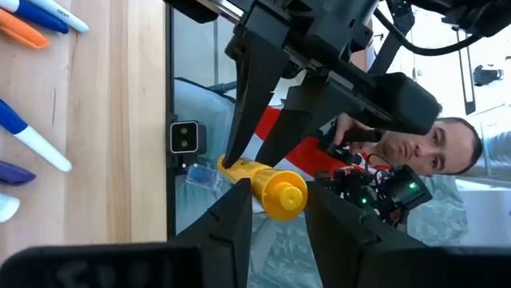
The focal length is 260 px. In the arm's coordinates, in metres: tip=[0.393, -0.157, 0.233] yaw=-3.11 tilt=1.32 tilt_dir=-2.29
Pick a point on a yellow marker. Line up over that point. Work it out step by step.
Yellow marker: pixel (279, 186)
Where the gripper would land: left of the image
Offset right in the image ~ -0.013 m, ignoring height (the point only appears right of the landing spot because of the viewpoint)
Offset up in the image ~ -0.003 m
Image right, in the arm's axes = (cos(yaw), sin(yaw)) = (cos(-3.11), sin(-3.11)) = (-1.000, -0.032)
Image up, in the arm's axes = (-sin(yaw), cos(yaw)) = (0.032, -1.000)
Move = offset right * image right + offset up * image up = -0.013 * (-1.000, -0.032) + (-0.003) * (0.032, -1.000) = (0.013, 0.003) m
New position = tip + move = (0.393, -0.157) + (0.013, 0.003) = (0.406, -0.154) m
Length of the move = sqrt(0.013**2 + 0.003**2) = 0.013 m
Lined up to begin with (within 0.02 m)? 0.013 < 0.02, so yes
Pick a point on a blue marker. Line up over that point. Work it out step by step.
Blue marker: pixel (13, 123)
Where the gripper would land: left of the image
Offset right in the image ~ -0.013 m, ignoring height (the point only appears right of the landing spot because of the viewpoint)
Offset up in the image ~ 0.068 m
Image right, in the arm's axes = (cos(yaw), sin(yaw)) = (cos(-3.11), sin(-3.11)) = (-1.000, -0.032)
Image up, in the arm's axes = (-sin(yaw), cos(yaw)) = (0.032, -1.000)
Move = offset right * image right + offset up * image up = -0.013 * (-1.000, -0.032) + 0.068 * (0.032, -1.000) = (0.015, -0.068) m
New position = tip + move = (0.393, -0.157) + (0.015, -0.068) = (0.408, -0.225) m
Length of the move = sqrt(0.015**2 + (-0.068)**2) = 0.070 m
Lined up to begin with (within 0.02 m)? 0.070 >= 0.02, so no
